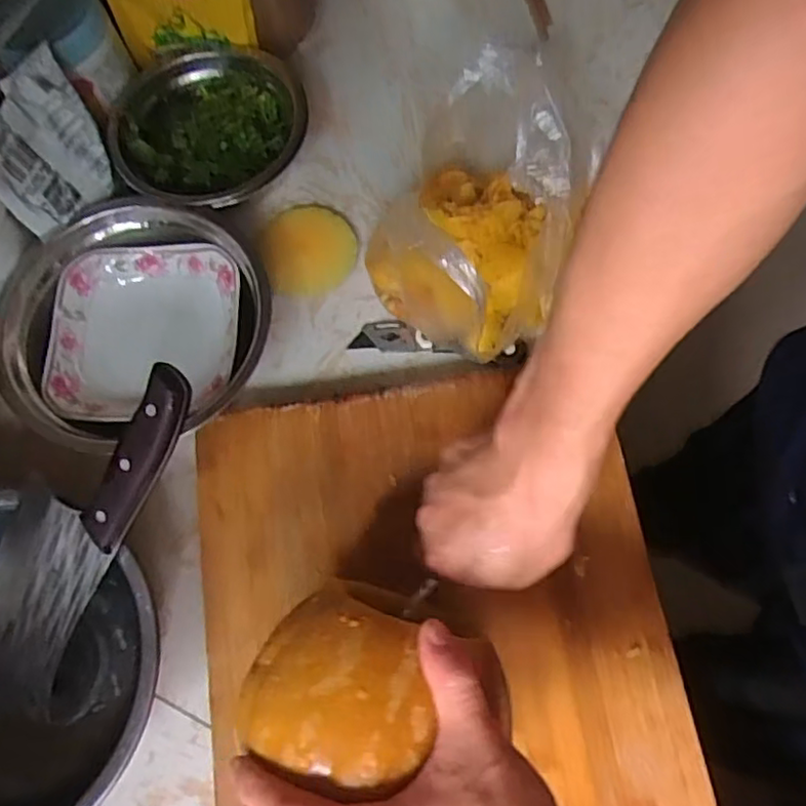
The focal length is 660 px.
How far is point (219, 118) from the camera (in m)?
0.563
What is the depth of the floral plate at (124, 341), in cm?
54.4
